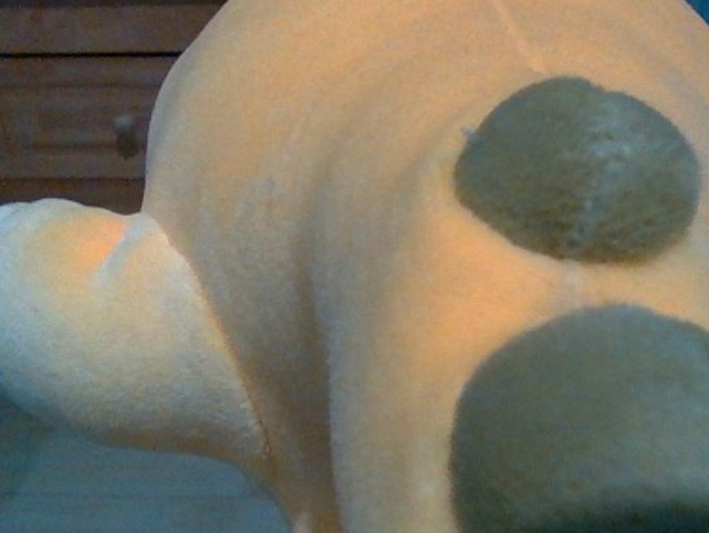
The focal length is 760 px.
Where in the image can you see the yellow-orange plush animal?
[437, 267]

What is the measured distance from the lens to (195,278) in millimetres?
111

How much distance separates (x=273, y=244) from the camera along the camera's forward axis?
0.095 meters

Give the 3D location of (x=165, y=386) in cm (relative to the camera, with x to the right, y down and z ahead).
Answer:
(-2.8, 1.8, 11.3)

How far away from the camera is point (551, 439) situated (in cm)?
4.3

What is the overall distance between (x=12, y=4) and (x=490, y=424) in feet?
3.193

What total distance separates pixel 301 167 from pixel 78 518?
0.844 metres

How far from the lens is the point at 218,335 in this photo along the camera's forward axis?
4.38 inches

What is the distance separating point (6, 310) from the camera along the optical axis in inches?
4.47

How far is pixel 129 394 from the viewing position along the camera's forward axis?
0.114m

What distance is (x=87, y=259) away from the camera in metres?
0.114

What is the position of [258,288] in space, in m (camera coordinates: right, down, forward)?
(-0.012, 0.003, 0.099)

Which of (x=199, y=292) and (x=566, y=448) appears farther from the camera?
(x=199, y=292)

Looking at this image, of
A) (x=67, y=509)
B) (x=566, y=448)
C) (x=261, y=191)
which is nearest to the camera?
(x=566, y=448)

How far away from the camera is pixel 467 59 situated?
0.082 metres

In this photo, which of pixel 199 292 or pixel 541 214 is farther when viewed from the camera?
pixel 199 292
